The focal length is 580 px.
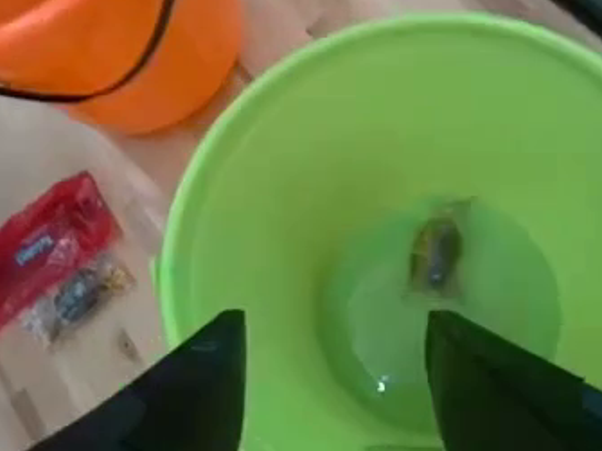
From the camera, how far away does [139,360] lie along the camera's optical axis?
29.6 cm

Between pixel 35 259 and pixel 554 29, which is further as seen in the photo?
pixel 35 259

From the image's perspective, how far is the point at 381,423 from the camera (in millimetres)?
248

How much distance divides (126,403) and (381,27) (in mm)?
146

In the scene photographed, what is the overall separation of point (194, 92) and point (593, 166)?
0.20 metres

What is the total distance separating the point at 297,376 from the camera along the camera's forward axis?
228 millimetres

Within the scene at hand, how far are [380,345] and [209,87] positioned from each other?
0.518ft

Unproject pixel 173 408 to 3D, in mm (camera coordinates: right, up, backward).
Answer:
(-15, -21, -67)

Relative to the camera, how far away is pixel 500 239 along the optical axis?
260 mm

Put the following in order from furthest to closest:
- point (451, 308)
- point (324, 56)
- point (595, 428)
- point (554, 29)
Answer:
point (554, 29)
point (451, 308)
point (324, 56)
point (595, 428)

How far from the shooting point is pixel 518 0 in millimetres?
299

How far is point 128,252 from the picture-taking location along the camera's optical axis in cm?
31.7

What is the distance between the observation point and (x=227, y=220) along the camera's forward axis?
20.0 cm

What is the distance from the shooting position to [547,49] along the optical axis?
0.17 m

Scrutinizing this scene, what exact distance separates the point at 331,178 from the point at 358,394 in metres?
0.10

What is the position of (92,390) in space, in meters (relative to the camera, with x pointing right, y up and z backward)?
(-0.108, -0.086, -0.298)

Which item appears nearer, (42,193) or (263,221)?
(263,221)

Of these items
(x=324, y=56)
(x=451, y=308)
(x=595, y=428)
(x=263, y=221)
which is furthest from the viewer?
(x=451, y=308)

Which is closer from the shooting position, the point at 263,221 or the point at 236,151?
the point at 236,151

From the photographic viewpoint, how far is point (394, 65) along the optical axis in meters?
0.19

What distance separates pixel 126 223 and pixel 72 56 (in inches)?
4.78

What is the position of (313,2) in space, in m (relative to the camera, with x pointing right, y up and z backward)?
(0.007, 0.125, -0.333)

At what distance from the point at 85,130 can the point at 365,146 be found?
0.20 metres
